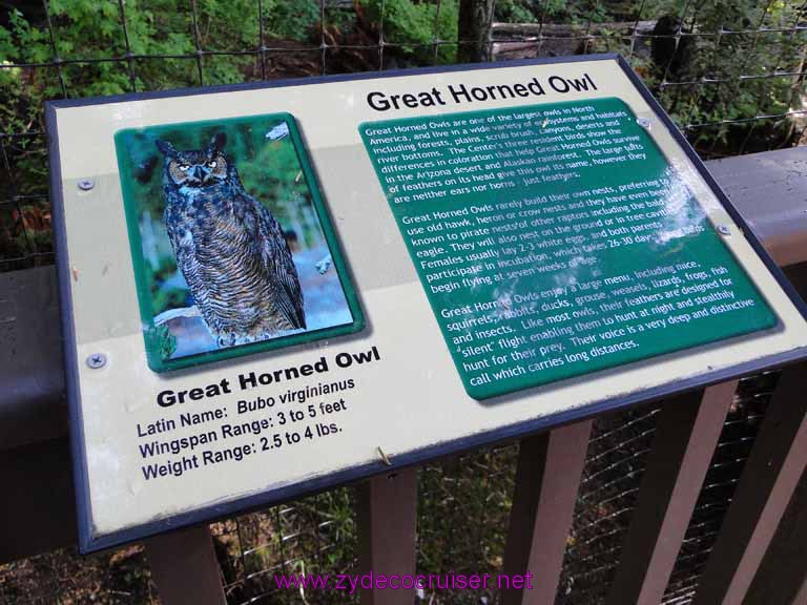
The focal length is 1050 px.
<question>the green sign panel at (558, 243), width
(Unit: centimeters) Round it.</question>
<answer>28 cm</answer>
<question>Please report the distance between the lens and the green sign panel at (558, 243). (Unit: centimeters) Round it.</question>
<answer>89 cm</answer>
